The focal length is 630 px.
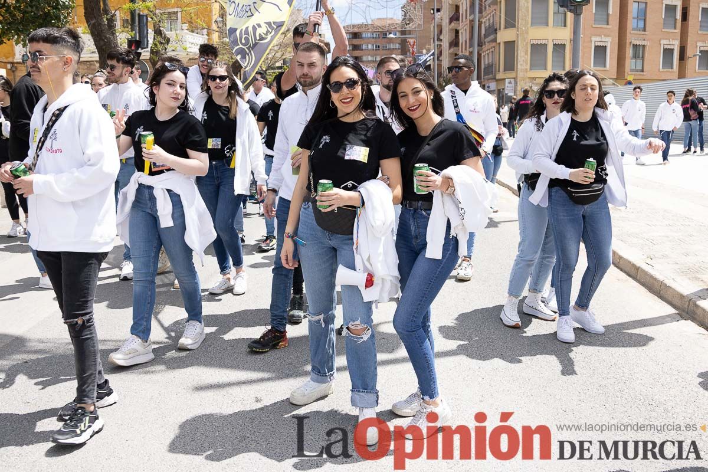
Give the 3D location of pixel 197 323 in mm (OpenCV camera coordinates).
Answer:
(-1213, 676, 4918)

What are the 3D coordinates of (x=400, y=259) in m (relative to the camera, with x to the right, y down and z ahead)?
(0.27, 0.14, 3.62)

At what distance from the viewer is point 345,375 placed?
4281mm

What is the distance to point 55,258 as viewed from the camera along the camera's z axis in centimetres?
350

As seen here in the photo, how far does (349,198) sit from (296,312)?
7.86 ft

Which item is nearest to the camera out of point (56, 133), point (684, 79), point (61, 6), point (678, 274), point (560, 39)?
point (56, 133)

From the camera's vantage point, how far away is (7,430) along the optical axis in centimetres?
354

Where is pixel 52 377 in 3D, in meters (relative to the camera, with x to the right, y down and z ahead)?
(-2.04, 0.96, 4.29)

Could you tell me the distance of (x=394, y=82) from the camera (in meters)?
3.56

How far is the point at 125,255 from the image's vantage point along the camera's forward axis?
704 centimetres

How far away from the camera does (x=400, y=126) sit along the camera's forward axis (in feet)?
12.3

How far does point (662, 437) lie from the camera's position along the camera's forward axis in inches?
134

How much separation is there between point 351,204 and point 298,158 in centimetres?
122

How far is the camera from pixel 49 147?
11.2 ft

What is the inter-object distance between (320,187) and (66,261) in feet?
4.81

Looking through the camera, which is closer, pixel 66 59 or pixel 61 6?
pixel 66 59

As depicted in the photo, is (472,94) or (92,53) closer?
(472,94)

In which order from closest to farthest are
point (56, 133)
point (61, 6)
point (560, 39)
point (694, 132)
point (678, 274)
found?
point (56, 133) < point (678, 274) < point (61, 6) < point (694, 132) < point (560, 39)

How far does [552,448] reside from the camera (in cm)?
333

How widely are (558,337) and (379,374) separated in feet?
5.07

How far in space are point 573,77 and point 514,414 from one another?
265 cm

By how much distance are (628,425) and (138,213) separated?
3414 millimetres

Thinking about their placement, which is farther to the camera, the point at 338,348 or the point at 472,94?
the point at 472,94
